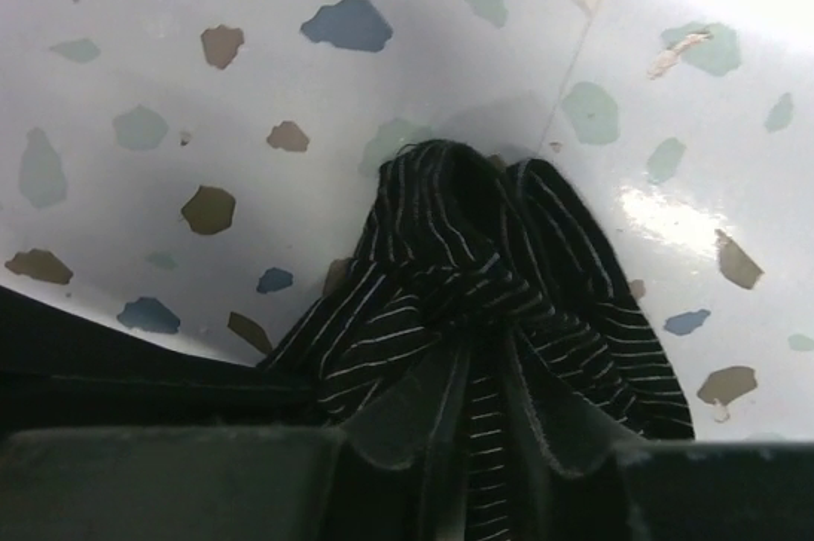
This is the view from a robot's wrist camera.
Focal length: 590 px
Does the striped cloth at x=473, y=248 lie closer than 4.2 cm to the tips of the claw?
yes
